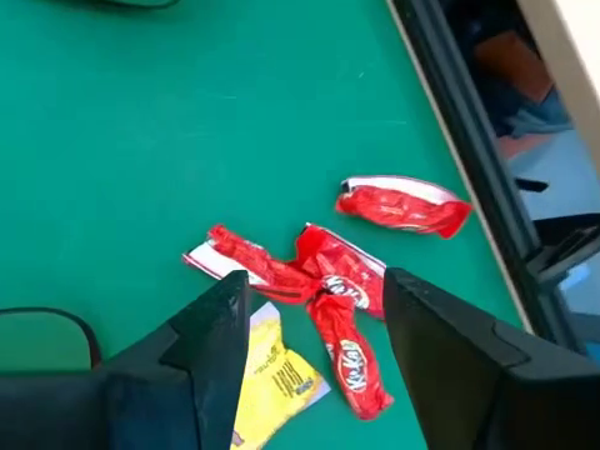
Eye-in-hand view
Prompt: If the red candy packet @ (405, 204) were slid straight up to the top edge of the photo, would it still be in the left half?
[A] no
[B] yes
Response: [A]

Prompt: If the gripper and the red candy packet @ (405, 204) were listed in the camera's left-to-right order, would the red candy packet @ (405, 204) come first?
[A] no
[B] yes
Response: [A]

Prompt: If each object's y is its pixel distance from the top edge of the image, which is farther from zero, the red candy packet @ (405, 204) or the yellow packet @ (285, 386)?
[A] the yellow packet
[B] the red candy packet
Response: [A]

